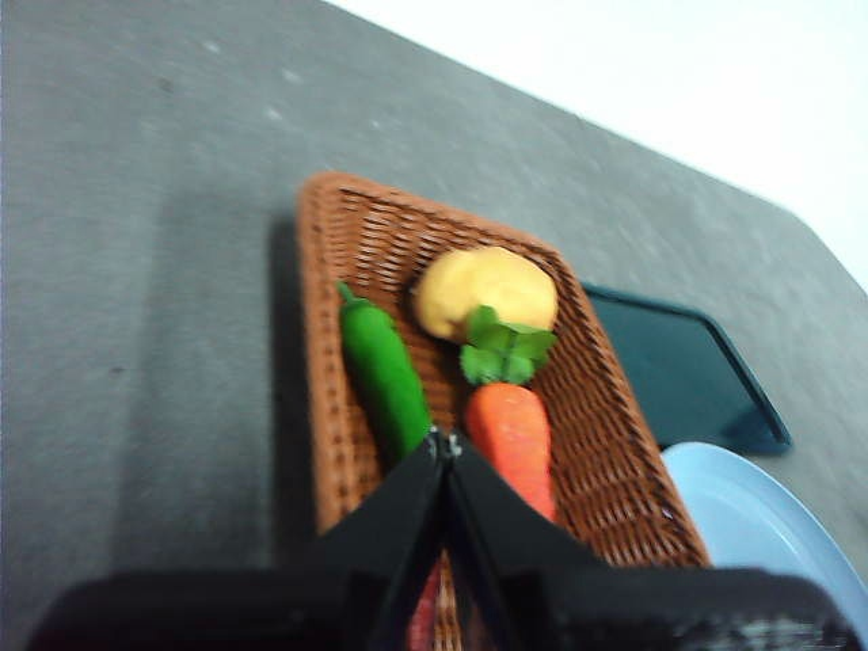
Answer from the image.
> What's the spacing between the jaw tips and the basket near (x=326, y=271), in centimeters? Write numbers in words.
eighteen centimetres
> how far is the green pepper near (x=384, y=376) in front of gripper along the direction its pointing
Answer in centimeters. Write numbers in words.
sixteen centimetres
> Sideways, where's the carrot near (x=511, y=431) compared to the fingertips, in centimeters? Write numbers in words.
right: three centimetres
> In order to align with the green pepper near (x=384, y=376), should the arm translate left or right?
left
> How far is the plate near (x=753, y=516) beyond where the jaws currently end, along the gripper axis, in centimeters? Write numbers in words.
twenty-five centimetres
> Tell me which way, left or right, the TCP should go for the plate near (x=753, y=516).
right
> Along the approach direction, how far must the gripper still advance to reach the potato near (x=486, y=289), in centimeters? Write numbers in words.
twenty-one centimetres
